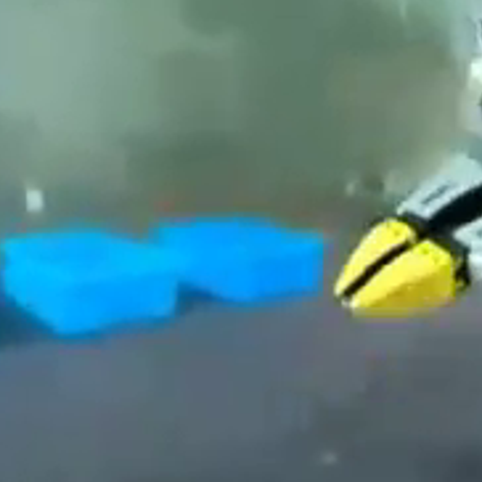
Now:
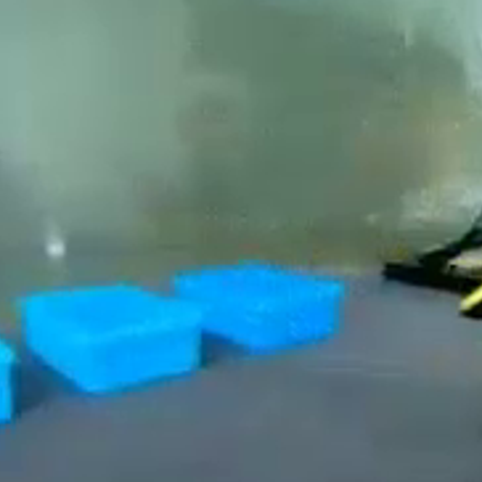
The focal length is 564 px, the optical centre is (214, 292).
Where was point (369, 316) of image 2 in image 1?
hidden
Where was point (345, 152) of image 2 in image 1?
[331, 118]
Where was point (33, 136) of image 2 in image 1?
[18, 84]
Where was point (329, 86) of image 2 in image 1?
[319, 52]
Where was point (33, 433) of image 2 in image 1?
[5, 371]
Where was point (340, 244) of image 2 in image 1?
[322, 204]
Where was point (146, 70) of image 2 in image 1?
[136, 24]
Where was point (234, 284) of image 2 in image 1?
[214, 240]
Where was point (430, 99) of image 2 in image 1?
[419, 72]
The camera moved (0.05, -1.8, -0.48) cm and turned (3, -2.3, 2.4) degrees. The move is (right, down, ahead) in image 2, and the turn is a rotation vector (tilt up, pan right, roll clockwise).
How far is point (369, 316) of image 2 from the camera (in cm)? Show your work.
Same point in image 1: hidden, so can't triangulate
Depth by eye: about 66.8 cm
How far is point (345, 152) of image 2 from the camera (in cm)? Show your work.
Same point in image 1: (331, 118)
Lens distortion: too large to triangulate
Depth by eye: about 100.2 cm
